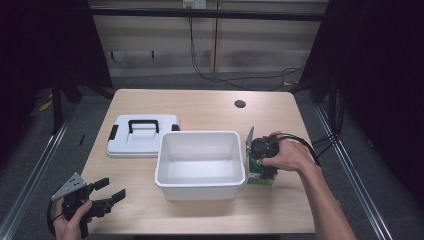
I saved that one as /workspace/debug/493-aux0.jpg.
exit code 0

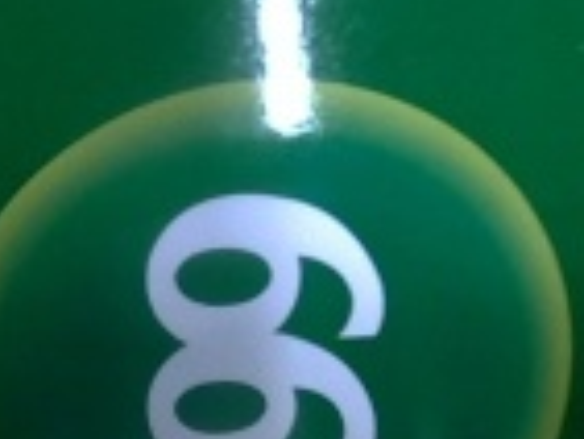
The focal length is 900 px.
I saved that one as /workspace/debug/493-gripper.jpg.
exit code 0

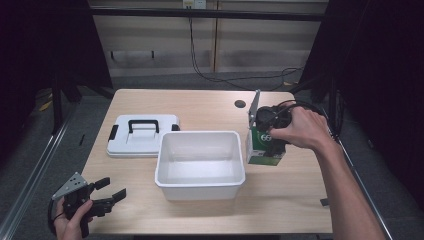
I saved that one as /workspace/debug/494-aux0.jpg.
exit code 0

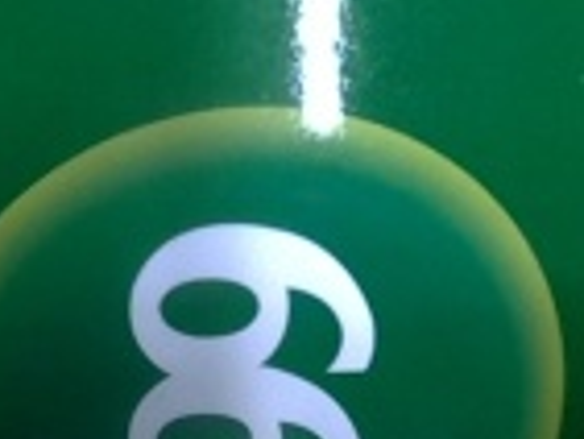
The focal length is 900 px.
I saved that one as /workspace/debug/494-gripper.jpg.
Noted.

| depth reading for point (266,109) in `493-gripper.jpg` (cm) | 7.2 |
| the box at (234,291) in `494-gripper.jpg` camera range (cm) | 7.5 |
